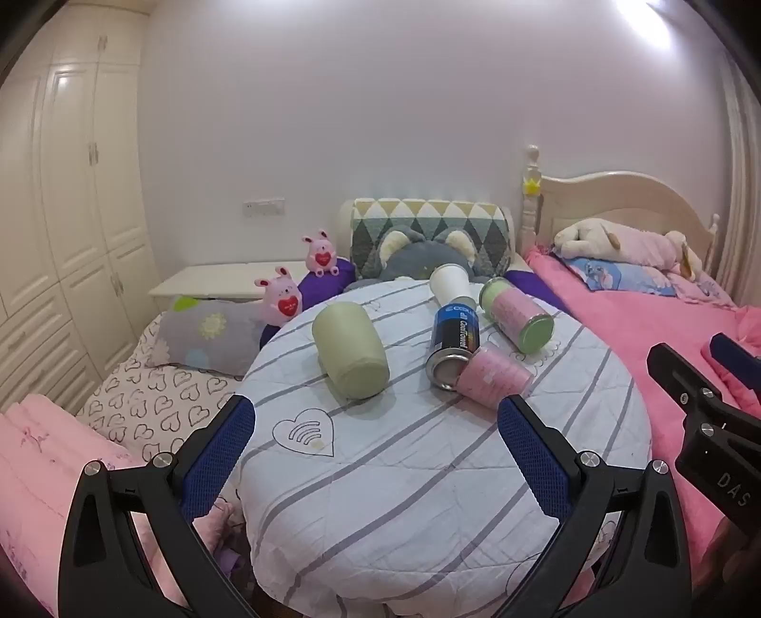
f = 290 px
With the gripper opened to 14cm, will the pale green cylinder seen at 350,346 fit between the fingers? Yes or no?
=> yes
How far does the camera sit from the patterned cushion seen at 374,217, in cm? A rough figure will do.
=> 115cm
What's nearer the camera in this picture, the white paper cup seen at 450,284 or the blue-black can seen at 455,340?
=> the blue-black can
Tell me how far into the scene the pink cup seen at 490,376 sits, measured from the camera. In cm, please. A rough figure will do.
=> 28cm
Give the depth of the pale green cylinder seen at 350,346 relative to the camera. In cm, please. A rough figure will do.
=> 31cm
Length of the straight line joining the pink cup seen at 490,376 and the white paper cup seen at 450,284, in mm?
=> 214mm
